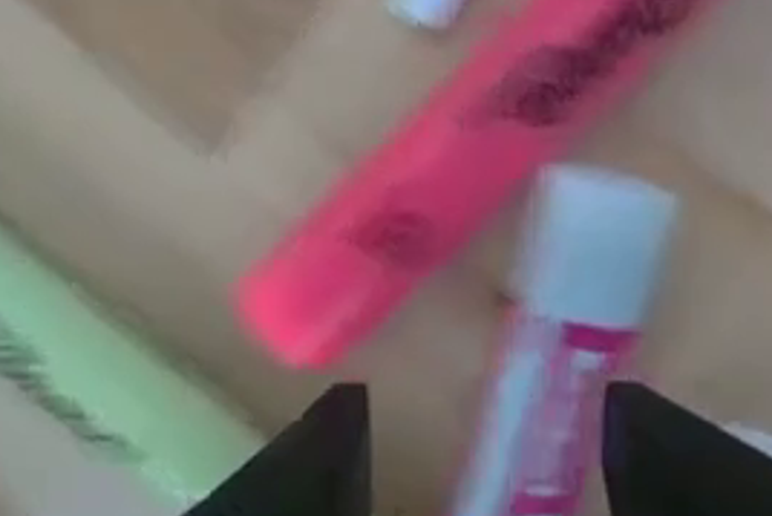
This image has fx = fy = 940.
Input: If the lime highlighter @ x=7, y=341 were knocked directly away from the pink highlighter @ x=594, y=18, would it slide toward the right or left edge of the picture?
Output: left
Input: Which word wrongly describes where the pink highlighter @ x=594, y=18 is relative to the lime highlighter @ x=7, y=341, right or left?
Output: left
